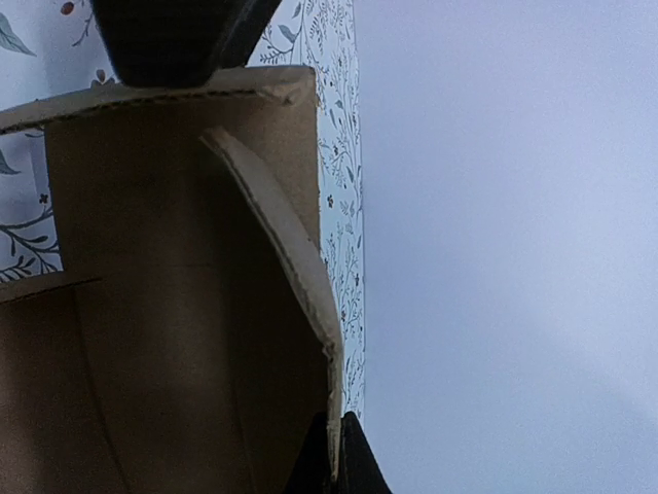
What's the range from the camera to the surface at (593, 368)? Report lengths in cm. Its depth is about 41.7 cm.
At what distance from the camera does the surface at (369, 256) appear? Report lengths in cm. Looks like 53.9 cm.
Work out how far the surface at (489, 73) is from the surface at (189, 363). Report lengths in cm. ~55.5 cm
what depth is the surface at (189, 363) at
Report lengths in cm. 11.2 cm, roughly.
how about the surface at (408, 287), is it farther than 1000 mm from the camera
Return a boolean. False
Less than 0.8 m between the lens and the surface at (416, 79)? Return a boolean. True
